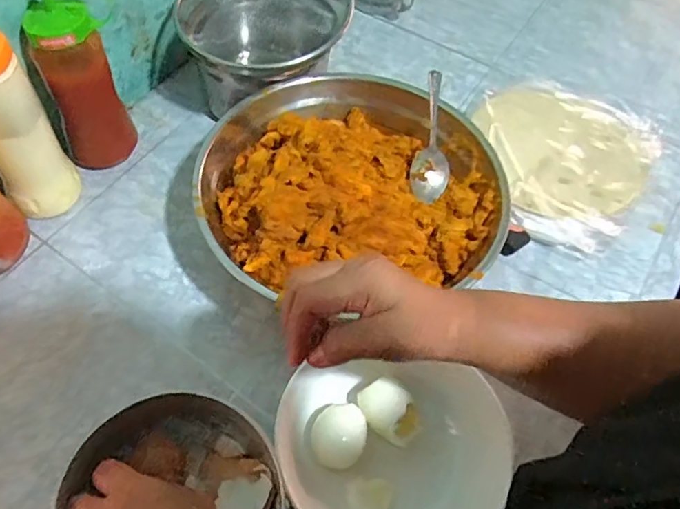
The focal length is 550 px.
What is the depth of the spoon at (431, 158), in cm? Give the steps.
Edges: (441, 74), (420, 201)
Physical span across the view ≈ 13.2 cm
Span in the image = √((441 − 420)² + (201 − 74)²) = 129 px
Depth = focal length × physical span ÷ span in the image = 550 × 13.2 ÷ 129 = 56.3 cm
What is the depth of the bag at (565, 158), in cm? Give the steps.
Edges: (471, 117), (646, 187)
Physical span across the view ≈ 21.5 cm
Span in the image = √((646 − 471)² + (187 − 117)²) = 188 px
Depth = focal length × physical span ÷ span in the image = 550 × 21.5 ÷ 188 = 62.9 cm
